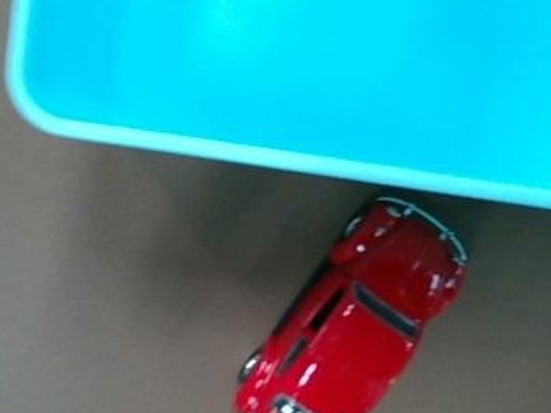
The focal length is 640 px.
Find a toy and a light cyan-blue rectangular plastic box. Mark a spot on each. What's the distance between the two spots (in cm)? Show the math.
Toy: at (390, 274), depth: about 23.8 cm
Light cyan-blue rectangular plastic box: at (487, 29), depth: about 24.9 cm
Difference in the image plane: about 10.5 cm
Depth difference = 24.9 - 23.8 = 1.1 cm
Straight-line distance = sqrt(difference in the image plane^2 + depth difference^2) = sqrt(10.5^2 + 1.1^2) = 10.6 cm
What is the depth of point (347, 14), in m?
0.249
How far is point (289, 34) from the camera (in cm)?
24.9
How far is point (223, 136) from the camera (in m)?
0.253
